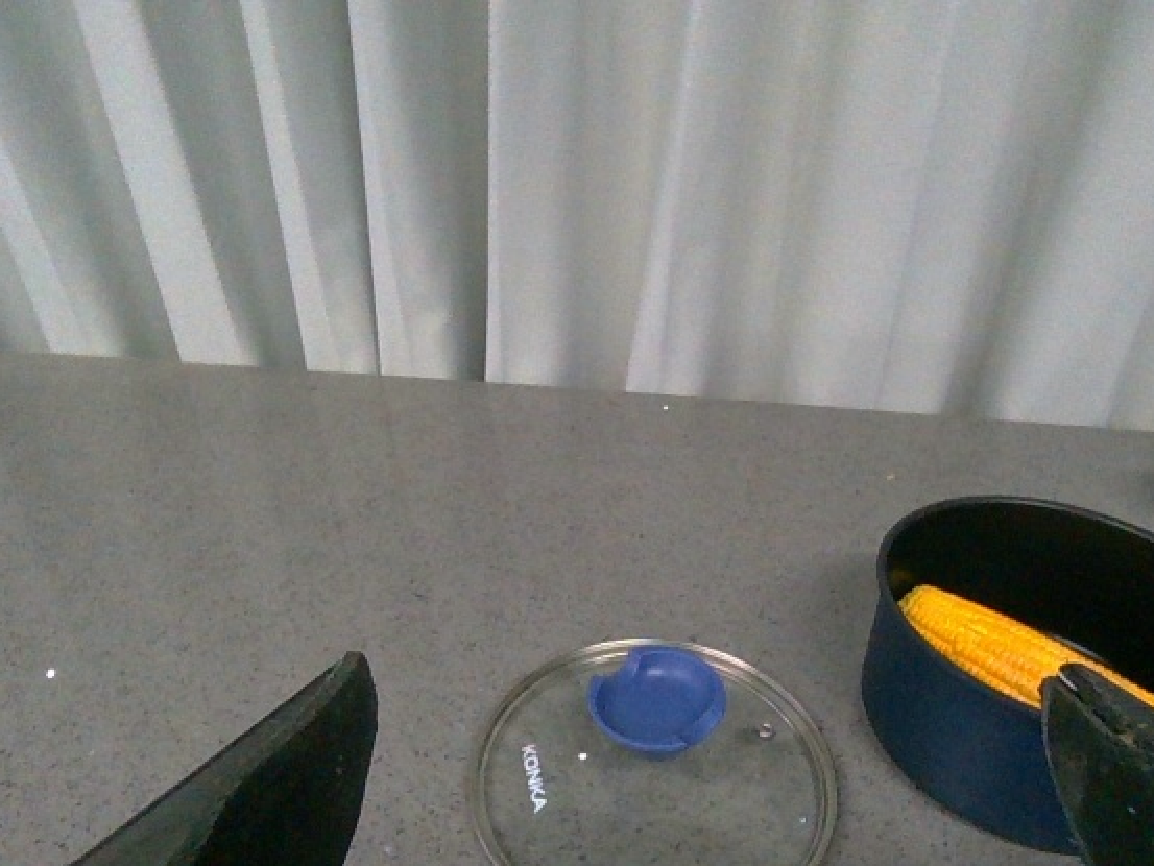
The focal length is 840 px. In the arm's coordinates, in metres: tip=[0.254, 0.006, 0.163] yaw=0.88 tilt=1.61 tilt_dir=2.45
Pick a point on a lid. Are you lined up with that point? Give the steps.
Lid: at (652, 798)
Spot straight below the gripper: below the image
Error right in the image ≈ 0.013 m
Error up in the image ≈ 0.195 m
Image right, in the arm's axes = (cos(yaw), sin(yaw)) = (cos(0.88), sin(0.88)) = (0.637, 0.771)
Image up, in the arm's axes = (-sin(yaw), cos(yaw)) = (-0.771, 0.637)
Move = error right * image right + error up * image up = 0.013 * (0.637, 0.771) + 0.195 * (-0.771, 0.637) = (-0.142, 0.134) m
Target = tip + move = (0.254, 0.006) + (-0.142, 0.134) = (0.112, 0.140) m
Distance to move = sqrt((-0.142)^2 + 0.134^2) = 0.195 m
Lined up (within 0.02 m)? 0.195 >= 0.02, so no
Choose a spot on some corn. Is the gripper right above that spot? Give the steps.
Corn: at (1008, 656)
Spot straight below the gripper: below the image
Error right in the image ≈ 0.171 m
Error up in the image ≈ 0.220 m
Image right, in the arm's axes = (cos(yaw), sin(yaw)) = (cos(0.88), sin(0.88)) = (0.637, 0.771)
Image up, in the arm's axes = (-sin(yaw), cos(yaw)) = (-0.771, 0.637)
Move = error right * image right + error up * image up = 0.171 * (0.637, 0.771) + 0.220 * (-0.771, 0.637) = (-0.061, 0.272) m
Target = tip + move = (0.254, 0.006) + (-0.061, 0.272) = (0.193, 0.278) m
Distance to move = sqrt((-0.061)^2 + 0.272^2) = 0.279 m
Lined up (within 0.02 m)? 0.279 >= 0.02, so no
